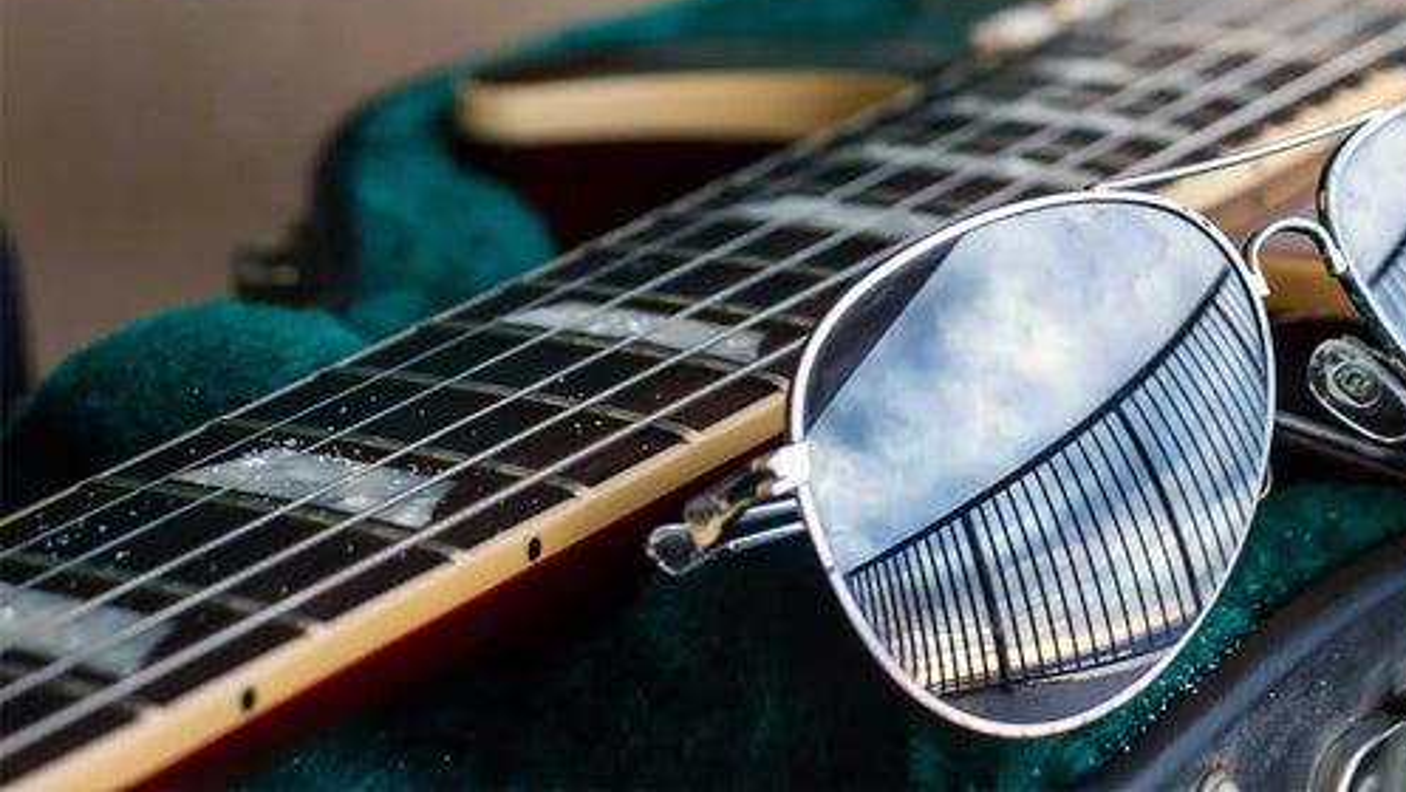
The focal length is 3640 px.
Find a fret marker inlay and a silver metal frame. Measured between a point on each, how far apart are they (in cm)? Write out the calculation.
Fret marker inlay: at (326, 473), depth: about 46.2 cm
Silver metal frame: at (1260, 289), depth: about 48.7 cm
Difference in the image plane: about 12.4 cm
Depth difference = 48.7 - 46.2 = 2.5 cm
Total distance = sqrt(difference in the image plane^2 + depth difference^2) = sqrt(12.4^2 + 2.5^2) = 12.6 cm
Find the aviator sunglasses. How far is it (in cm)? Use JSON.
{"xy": [1149, 408], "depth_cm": 47.5}
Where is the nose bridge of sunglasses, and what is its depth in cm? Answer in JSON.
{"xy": [1302, 230], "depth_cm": 49.9}
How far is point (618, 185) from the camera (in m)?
0.662
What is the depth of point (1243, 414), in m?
0.483
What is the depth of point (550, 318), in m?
0.510
